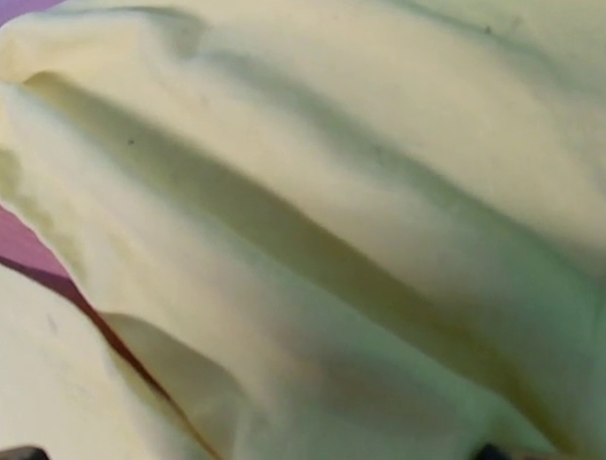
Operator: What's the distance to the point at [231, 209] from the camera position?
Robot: Approximately 6.5 inches
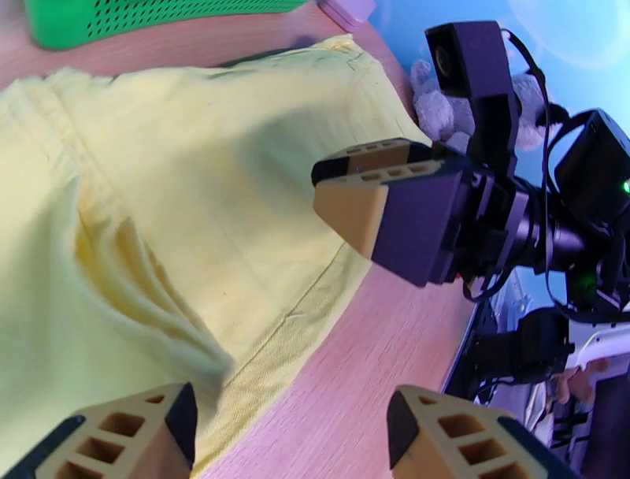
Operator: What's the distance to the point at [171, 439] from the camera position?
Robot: Approximately 2.7 inches
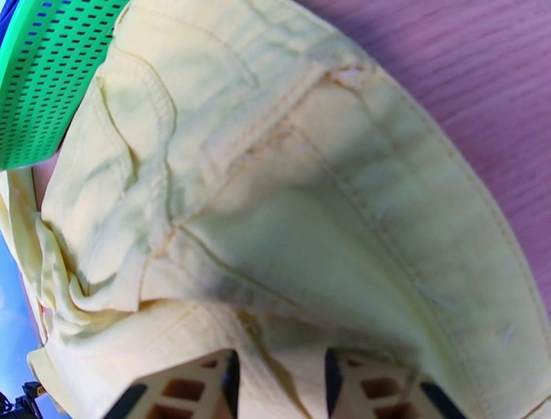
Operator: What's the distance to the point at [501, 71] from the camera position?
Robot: Approximately 2.5 inches
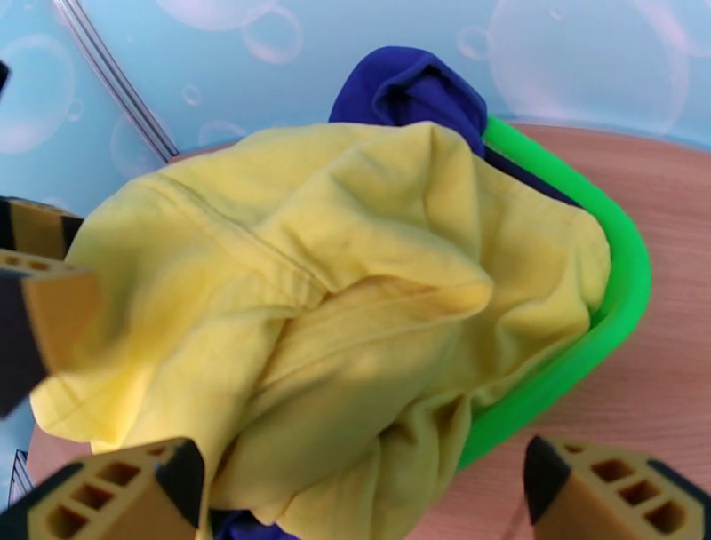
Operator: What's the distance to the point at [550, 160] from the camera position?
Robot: Approximately 9.1 inches
